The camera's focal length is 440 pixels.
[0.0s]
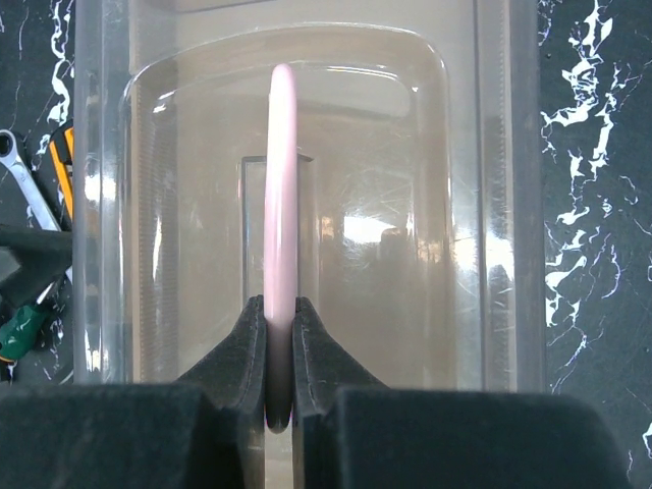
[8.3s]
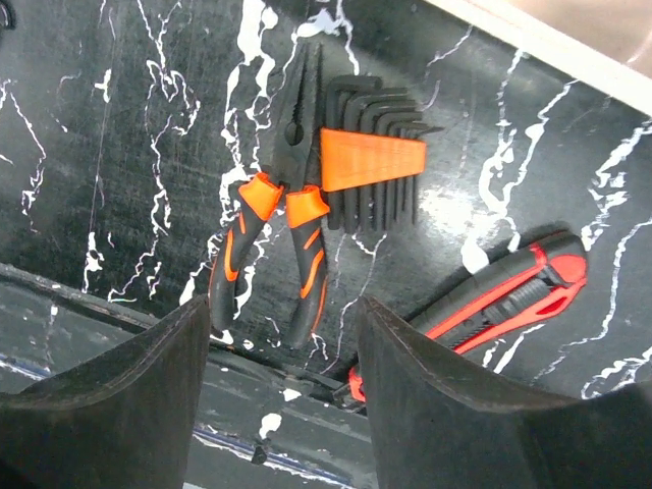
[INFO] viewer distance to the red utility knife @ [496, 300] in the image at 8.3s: 23.3 cm
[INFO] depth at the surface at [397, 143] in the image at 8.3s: 21.4 cm
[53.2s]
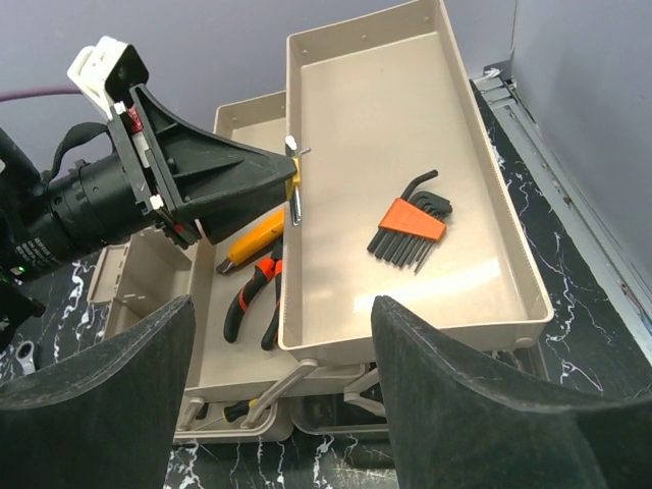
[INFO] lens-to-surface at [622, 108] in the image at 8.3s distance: 21.0 cm
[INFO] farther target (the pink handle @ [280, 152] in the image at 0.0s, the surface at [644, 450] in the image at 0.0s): the surface at [644, 450] in the image at 0.0s
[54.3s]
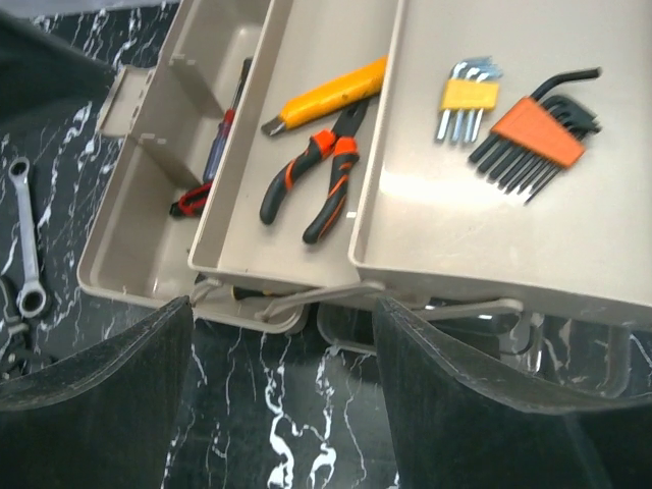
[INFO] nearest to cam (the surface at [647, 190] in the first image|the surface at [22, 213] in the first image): the surface at [647, 190] in the first image
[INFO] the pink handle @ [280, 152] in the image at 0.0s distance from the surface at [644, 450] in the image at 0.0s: 39.0 cm
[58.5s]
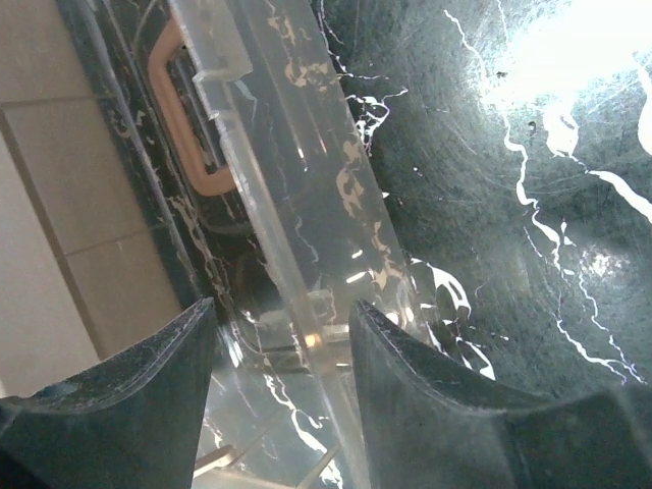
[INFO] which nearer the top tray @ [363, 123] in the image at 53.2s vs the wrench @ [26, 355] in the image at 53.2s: the top tray
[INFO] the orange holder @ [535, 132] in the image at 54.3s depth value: 28.1 cm
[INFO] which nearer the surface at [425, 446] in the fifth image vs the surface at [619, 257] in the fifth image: the surface at [425, 446] in the fifth image
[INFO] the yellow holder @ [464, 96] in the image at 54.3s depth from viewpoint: 29.6 cm
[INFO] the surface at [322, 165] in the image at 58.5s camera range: 25.7 cm
